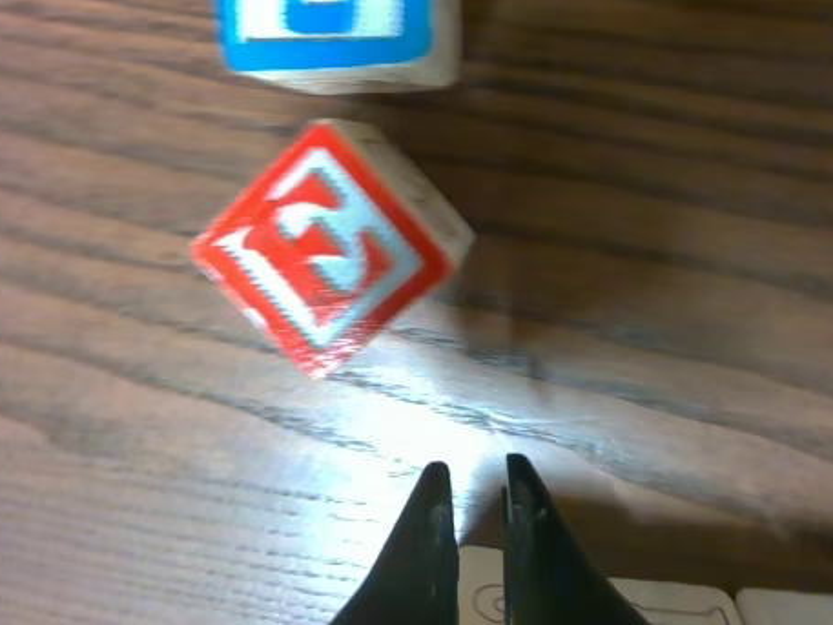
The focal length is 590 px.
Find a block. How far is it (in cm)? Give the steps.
Pixel: (341, 235)
Edge pixels: (262, 173), (400, 310)
Apparent size = √((400 - 262)² + (310 - 173)²) = 194 px
Real size ≈ 2.9 cm
Distance from the camera = focal length × real size / apparent size = 590 × 2.9 / 194 = 8.8 cm
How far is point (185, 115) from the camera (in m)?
0.117
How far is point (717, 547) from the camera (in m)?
0.124
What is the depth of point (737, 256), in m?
0.111
